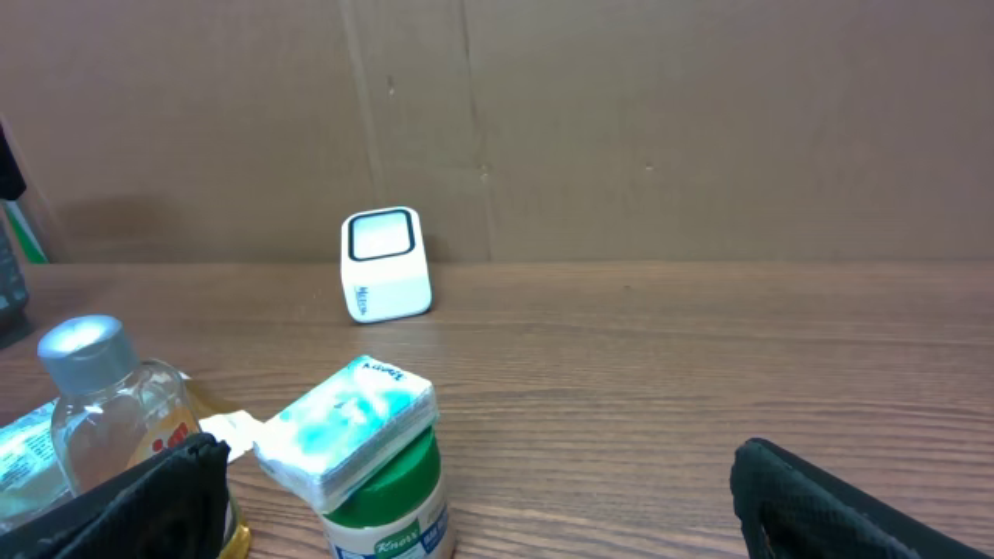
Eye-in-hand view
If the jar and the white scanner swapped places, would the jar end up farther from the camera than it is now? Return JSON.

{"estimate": "yes"}

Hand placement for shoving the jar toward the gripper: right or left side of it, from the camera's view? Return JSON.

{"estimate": "left"}

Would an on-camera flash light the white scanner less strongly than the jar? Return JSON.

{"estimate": "yes"}

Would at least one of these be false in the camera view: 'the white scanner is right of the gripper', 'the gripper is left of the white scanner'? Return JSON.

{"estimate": "yes"}

